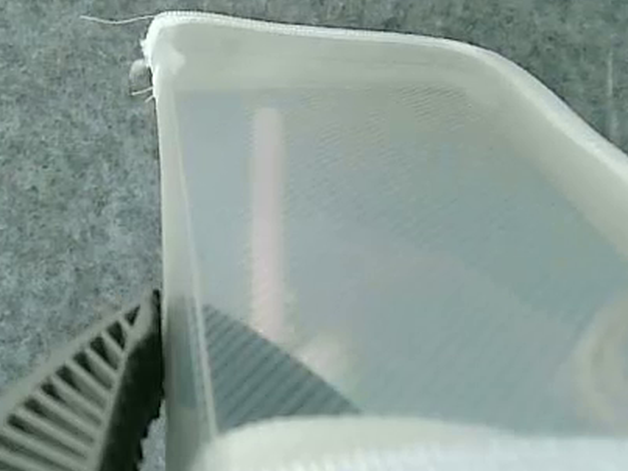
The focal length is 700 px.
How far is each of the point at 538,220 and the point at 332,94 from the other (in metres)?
0.066

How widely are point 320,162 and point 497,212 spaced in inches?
1.99

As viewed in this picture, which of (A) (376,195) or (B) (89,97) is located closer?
(A) (376,195)

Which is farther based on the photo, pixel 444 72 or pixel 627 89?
pixel 627 89

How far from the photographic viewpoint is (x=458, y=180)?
0.200m

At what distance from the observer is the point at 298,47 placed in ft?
0.683

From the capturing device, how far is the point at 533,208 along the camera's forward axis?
0.202 metres

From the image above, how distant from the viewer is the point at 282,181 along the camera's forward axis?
19.2 cm

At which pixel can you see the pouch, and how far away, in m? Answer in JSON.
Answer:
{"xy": [412, 264], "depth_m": 0.192}

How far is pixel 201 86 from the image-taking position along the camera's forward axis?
0.642 ft

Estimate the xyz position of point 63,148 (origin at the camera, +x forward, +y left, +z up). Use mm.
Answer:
(248, 91, 32)

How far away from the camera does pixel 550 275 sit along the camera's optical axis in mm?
198

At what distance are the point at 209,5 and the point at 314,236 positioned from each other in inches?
4.80

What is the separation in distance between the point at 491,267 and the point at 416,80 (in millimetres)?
57

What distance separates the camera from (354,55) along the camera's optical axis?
21.2cm

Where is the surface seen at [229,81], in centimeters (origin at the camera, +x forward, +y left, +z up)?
(19.6, 2.4, 4.3)

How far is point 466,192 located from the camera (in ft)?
0.655

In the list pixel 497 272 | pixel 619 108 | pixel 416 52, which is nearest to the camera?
pixel 497 272
